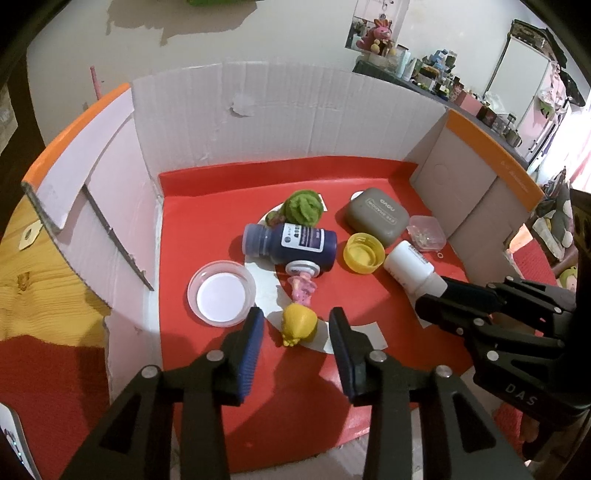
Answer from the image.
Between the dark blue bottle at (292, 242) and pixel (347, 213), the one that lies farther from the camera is pixel (347, 213).
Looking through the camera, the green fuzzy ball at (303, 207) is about fourteen centimetres away.
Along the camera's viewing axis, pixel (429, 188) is twenty-one centimetres out.
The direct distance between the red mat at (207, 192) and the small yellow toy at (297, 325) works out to thirteen centimetres.
